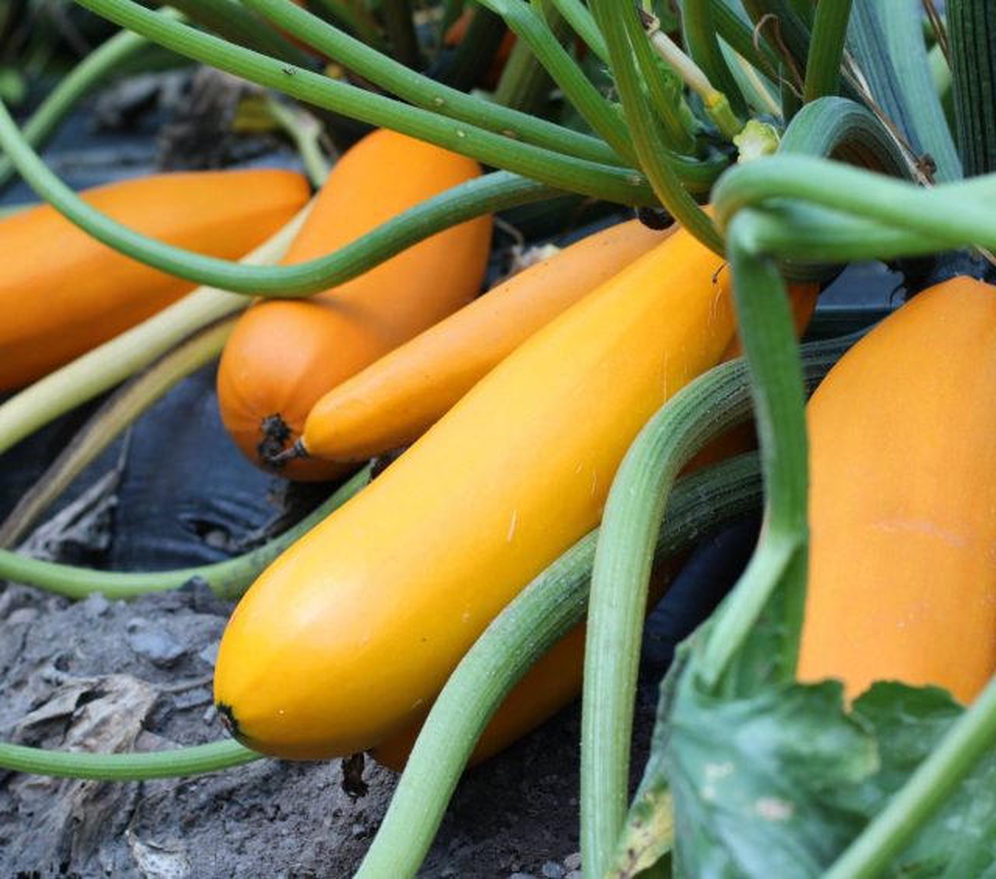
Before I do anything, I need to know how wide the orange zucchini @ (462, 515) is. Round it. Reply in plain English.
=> About 5 cm.
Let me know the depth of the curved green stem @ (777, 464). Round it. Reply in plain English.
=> Roughly 52 cm.
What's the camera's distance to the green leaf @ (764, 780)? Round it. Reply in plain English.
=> The depth is 51 cm.
